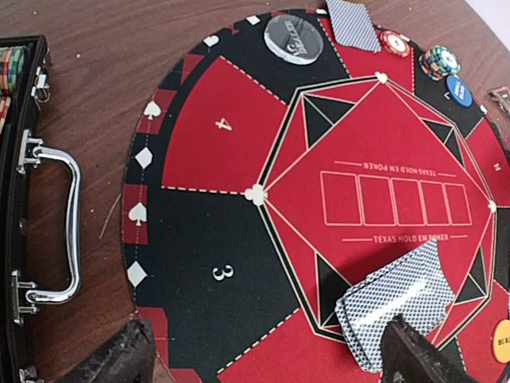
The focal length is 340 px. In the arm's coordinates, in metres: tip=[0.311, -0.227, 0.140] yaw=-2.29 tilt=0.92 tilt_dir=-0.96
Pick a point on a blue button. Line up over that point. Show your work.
Blue button: at (458, 90)
Going straight down, the gripper lands at: (212, 327)
Error right in the image ~ 0.304 m
Error up in the image ~ 0.271 m
Image right, in the arm's axes = (cos(yaw), sin(yaw)) = (cos(-2.29), sin(-2.29)) = (-0.659, -0.752)
Image up, in the arm's axes = (-sin(yaw), cos(yaw)) = (0.752, -0.659)
Move = error right * image right + error up * image up = 0.304 * (-0.659, -0.752) + 0.271 * (0.752, -0.659) = (0.003, -0.407) m
New position = tip + move = (0.311, -0.227) + (0.003, -0.407) = (0.314, -0.634) m
Length of the move = sqrt(0.003**2 + (-0.407)**2) = 0.407 m
Lined up before moving (within 0.02 m)? 0.407 >= 0.02, so no
